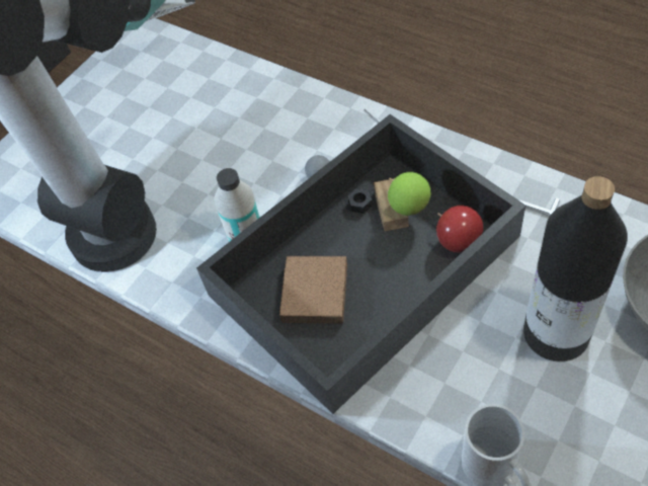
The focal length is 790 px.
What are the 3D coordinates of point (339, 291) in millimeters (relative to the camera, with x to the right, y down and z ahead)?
(22, 67, 1092)

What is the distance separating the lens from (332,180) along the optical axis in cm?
117.3

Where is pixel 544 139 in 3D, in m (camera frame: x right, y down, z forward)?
(0.578, -0.273, 2.060)

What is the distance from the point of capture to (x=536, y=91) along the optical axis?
215.8 cm

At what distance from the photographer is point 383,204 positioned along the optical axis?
1.166 m

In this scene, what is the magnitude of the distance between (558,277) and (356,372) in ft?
0.909

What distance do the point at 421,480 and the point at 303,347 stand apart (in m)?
0.657

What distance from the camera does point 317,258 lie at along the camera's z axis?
44.35 inches

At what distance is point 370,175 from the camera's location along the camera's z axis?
123.1 cm

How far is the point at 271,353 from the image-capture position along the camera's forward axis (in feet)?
3.490

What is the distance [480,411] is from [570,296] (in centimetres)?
16.7

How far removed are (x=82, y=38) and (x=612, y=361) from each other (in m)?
0.779

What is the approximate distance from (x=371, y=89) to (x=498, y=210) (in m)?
1.178

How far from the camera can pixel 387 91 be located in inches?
87.20

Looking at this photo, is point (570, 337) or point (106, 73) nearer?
point (570, 337)

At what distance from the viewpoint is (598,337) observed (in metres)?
1.039

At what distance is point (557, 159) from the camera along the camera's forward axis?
201.7 centimetres

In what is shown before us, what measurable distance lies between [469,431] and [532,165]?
472 millimetres

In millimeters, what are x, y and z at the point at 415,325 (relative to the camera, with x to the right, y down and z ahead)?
(122, 109, 1045)
